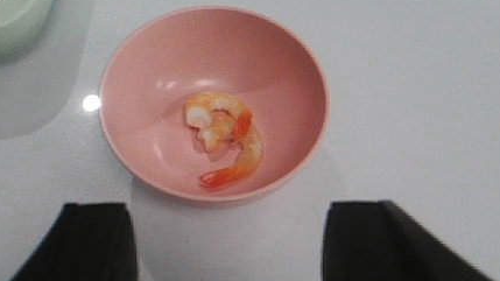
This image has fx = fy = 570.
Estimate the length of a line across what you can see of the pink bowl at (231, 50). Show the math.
Actual size ≈ 13.1 cm
Opposite edges: (101, 105), (328, 105)
Size in pixels = 328 − 101 = 227 px
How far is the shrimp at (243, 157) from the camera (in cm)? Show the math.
Actual size ≈ 4.4 cm
Opposite edges: (212, 187), (262, 140)
Size in pixels = √((262 − 212)² + (187 − 140)²) = 69 px
Depth = focal length × actual size ÷ size in pixels = 570 × 4.4 ÷ 69 = 36.3 cm
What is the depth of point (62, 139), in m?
0.383
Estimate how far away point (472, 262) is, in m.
0.343
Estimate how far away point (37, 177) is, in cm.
36.7
